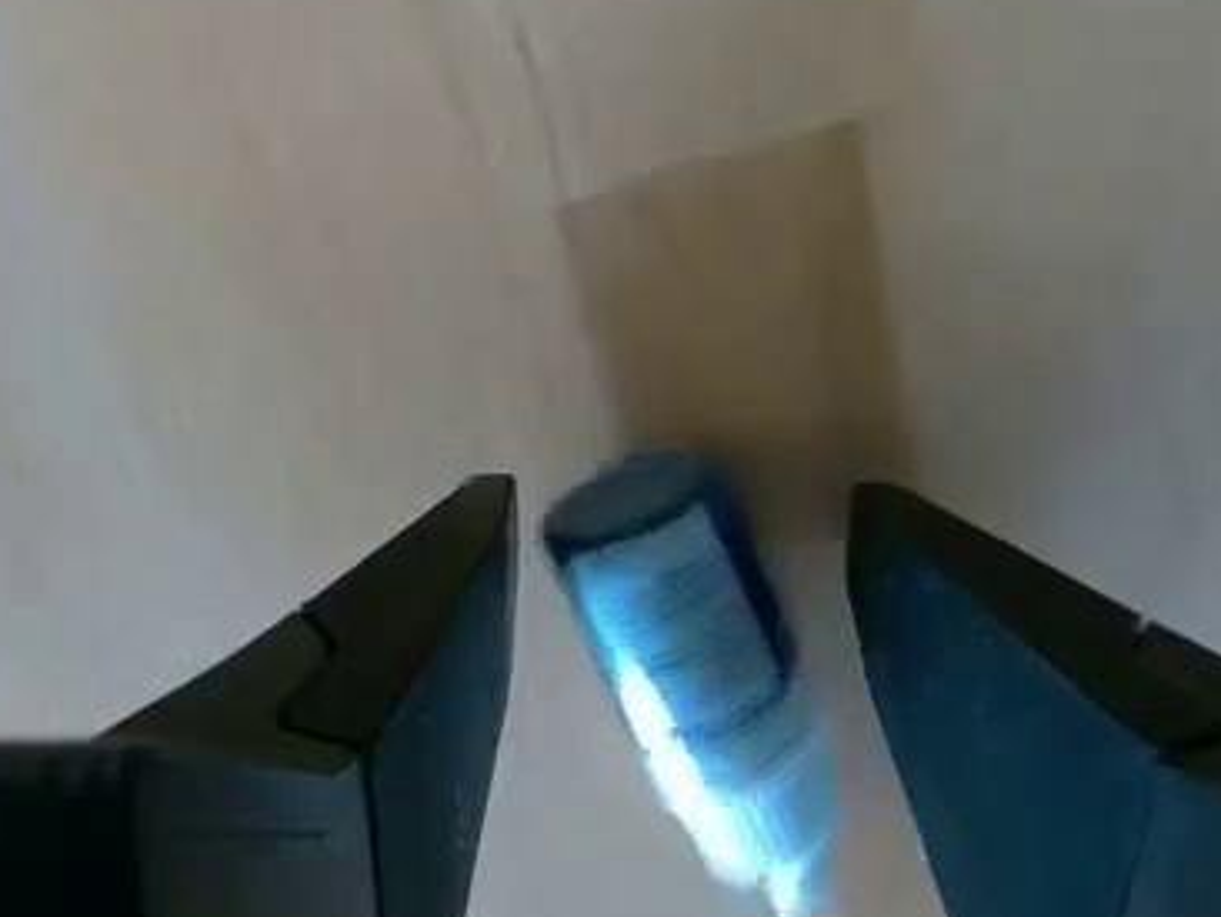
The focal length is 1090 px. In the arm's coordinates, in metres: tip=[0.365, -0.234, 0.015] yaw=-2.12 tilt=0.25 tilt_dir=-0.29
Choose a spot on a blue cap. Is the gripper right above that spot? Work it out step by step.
Blue cap: pixel (635, 505)
Where the gripper would land: (703, 537)
Offset right in the picture ≈ -0.007 m
Offset up in the picture ≈ 0.005 m
Picture right, in the arm's axes = (cos(yaw), sin(yaw)) = (cos(-2.12), sin(-2.12)) = (-0.522, -0.853)
Picture up, in the arm's axes = (-sin(yaw), cos(yaw)) = (0.853, -0.522)
Move = offset right * picture right + offset up * picture up = -0.007 * (-0.522, -0.853) + 0.005 * (0.853, -0.522) = (0.008, 0.003) m
Goal = tip + move = (0.365, -0.234) + (0.008, 0.003) = (0.373, -0.231) m
Distance to move = sqrt(0.008^2 + 0.003^2) = 0.009 m
Lined up (within 0.02 m)? 0.009 < 0.02, so yes
